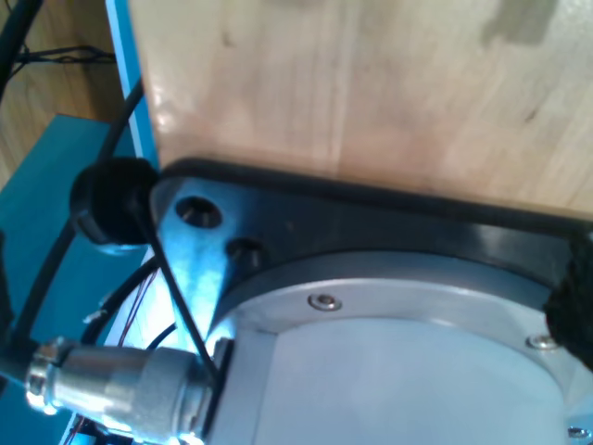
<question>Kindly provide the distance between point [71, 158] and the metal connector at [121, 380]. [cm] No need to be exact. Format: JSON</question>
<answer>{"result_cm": 127}</answer>
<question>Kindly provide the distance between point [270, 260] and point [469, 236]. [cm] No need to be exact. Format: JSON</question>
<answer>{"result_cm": 5}</answer>
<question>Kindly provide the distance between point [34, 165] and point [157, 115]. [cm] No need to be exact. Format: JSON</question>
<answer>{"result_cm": 131}</answer>
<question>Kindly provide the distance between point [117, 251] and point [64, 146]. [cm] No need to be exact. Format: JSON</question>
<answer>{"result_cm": 129}</answer>
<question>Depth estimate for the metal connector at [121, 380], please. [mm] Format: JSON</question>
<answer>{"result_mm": 149}</answer>
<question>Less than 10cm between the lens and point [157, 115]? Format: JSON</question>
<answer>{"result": false}</answer>
